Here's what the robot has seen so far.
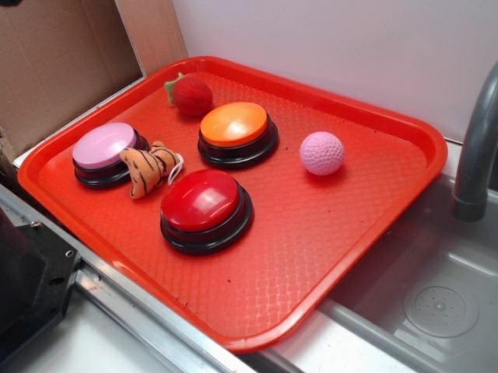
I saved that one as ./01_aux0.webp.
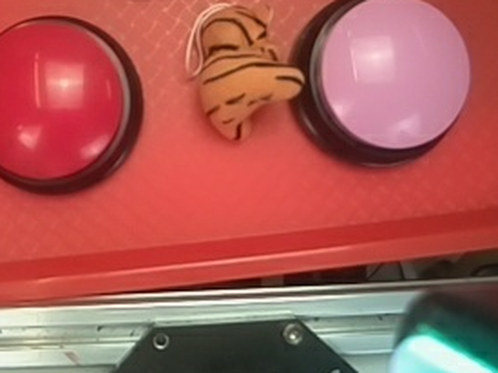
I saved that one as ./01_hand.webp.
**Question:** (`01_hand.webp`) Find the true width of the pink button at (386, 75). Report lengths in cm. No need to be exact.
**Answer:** ~7cm

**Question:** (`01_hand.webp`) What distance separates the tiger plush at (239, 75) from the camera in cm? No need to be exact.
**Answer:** ~27cm

